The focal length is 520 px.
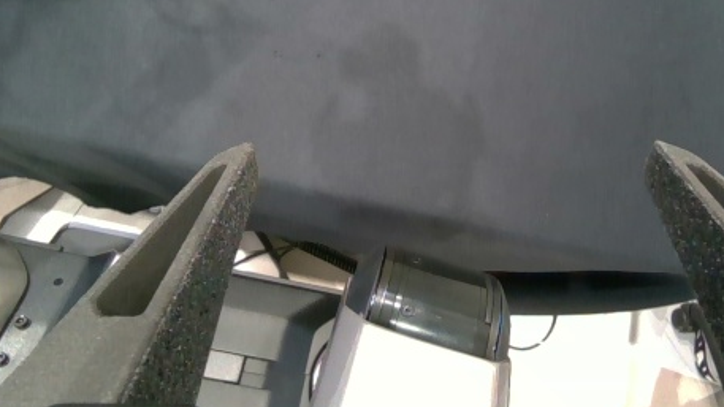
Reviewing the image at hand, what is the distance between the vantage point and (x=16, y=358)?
37.3 cm

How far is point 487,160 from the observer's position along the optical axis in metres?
0.395

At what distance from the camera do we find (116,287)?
0.286ft

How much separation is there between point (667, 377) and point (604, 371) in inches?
6.39

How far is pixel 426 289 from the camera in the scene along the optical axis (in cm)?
24.8

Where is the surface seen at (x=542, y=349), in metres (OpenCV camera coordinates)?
(0.410, 0.330, 1.144)

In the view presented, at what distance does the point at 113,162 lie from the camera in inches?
15.52

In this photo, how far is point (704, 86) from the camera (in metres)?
0.416

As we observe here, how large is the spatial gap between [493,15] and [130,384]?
407 mm

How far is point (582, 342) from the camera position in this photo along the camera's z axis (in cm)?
115.3

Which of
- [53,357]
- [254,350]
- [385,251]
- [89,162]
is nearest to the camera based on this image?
[53,357]

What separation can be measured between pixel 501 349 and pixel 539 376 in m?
1.008

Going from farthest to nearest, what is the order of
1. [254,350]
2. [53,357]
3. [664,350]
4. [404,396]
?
[664,350] → [254,350] → [404,396] → [53,357]

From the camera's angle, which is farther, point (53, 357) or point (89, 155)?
point (89, 155)

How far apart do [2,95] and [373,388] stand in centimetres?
33.3

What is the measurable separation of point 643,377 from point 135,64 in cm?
123.0

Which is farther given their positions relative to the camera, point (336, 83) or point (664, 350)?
point (664, 350)

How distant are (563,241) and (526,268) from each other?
60 millimetres

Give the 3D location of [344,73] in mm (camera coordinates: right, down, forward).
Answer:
(-13, -100, 395)

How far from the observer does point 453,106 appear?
398 mm

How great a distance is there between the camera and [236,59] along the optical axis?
1.280 ft

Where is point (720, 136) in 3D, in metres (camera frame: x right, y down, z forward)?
(0.306, -0.057, 0.411)
